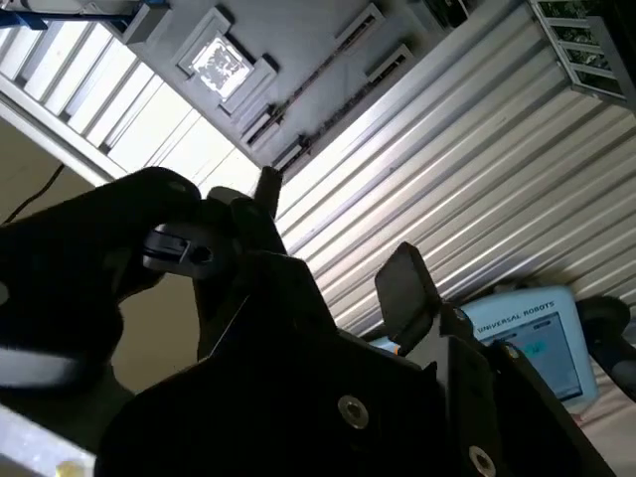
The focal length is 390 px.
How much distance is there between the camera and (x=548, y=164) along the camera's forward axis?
1.185ft

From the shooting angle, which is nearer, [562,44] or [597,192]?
[562,44]

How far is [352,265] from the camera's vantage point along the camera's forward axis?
1.390ft

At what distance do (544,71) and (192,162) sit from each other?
1.028 feet

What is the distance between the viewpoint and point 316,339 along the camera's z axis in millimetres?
79

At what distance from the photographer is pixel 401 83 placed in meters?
0.326

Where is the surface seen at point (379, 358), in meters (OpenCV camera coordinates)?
(0.013, 0.026, 0.084)

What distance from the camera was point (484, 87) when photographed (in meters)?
0.327

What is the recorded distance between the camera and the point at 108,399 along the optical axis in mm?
70

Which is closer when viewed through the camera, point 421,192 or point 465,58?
point 465,58

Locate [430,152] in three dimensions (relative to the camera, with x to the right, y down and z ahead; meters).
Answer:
(0.104, -0.078, 0.357)

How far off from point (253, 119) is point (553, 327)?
0.372 metres

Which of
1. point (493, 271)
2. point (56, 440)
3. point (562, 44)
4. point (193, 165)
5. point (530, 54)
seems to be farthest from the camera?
point (493, 271)

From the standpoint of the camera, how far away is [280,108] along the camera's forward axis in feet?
1.075

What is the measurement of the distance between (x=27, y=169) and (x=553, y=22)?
18.47 inches

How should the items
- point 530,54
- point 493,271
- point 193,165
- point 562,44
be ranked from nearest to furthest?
point 562,44 < point 530,54 < point 193,165 < point 493,271

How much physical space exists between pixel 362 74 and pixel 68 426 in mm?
311

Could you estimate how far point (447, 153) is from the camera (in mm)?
357

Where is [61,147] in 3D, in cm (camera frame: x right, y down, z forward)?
(-23.5, -8.3, 35.8)

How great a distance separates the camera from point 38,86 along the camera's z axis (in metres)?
0.332

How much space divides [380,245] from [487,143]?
0.461 feet

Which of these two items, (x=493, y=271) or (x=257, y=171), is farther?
(x=493, y=271)

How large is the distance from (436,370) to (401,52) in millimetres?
264
